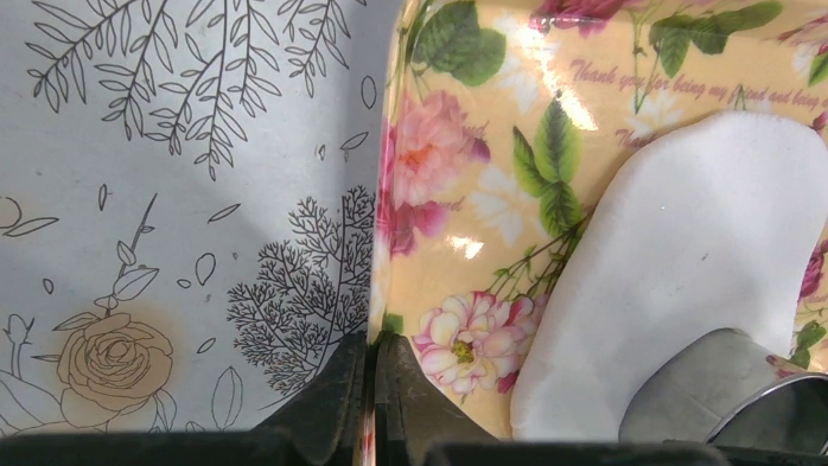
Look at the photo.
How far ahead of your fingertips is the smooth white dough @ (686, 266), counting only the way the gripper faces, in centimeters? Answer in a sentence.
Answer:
Along the gripper's pointing direction, the smooth white dough @ (686, 266) lies ahead of the fingertips by 2.8 cm.
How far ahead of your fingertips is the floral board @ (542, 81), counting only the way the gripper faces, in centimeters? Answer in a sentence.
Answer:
Along the gripper's pointing direction, the floral board @ (542, 81) lies ahead of the fingertips by 4.6 cm.
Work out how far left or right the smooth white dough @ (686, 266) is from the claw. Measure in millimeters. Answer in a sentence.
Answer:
The side-to-side move that centers the gripper on the smooth white dough @ (686, 266) is 100 mm right.
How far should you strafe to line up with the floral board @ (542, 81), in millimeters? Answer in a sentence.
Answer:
The sideways correction needed to align the end effector with the floral board @ (542, 81) is 44 mm right.
